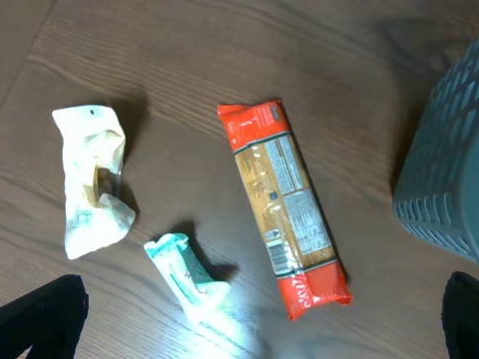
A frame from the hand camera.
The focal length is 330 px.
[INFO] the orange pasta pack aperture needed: 87 millimetres
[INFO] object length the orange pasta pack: 283 millimetres
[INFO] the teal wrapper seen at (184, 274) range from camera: 422 millimetres
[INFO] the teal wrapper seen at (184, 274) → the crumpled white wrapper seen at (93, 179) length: 183 millimetres
